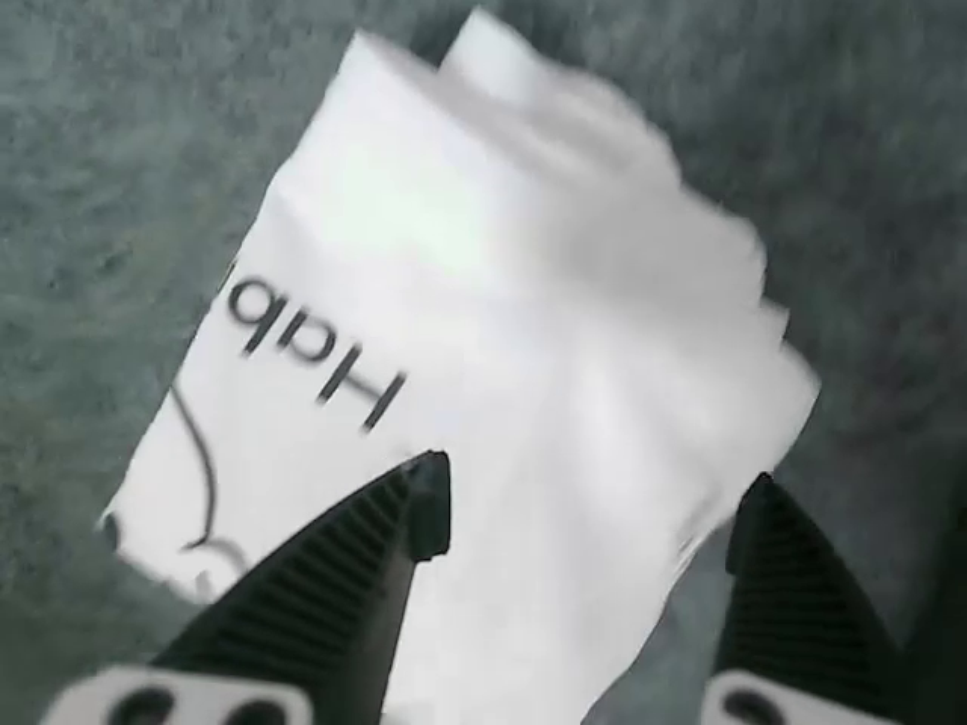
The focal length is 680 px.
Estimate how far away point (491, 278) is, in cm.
19.7
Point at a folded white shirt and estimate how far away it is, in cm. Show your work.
Position in the image: (499, 286)
Edge pixels: (240, 248), (712, 533)
Size in pixels = √((712 − 240)² + (533 − 248)²) = 551 px
True size ≈ 16.3 cm
Depth = focal length × true size ÷ size in pixels = 680 × 16.3 ÷ 551 = 20.1 cm
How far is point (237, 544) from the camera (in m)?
0.222
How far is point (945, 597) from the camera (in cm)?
19.2
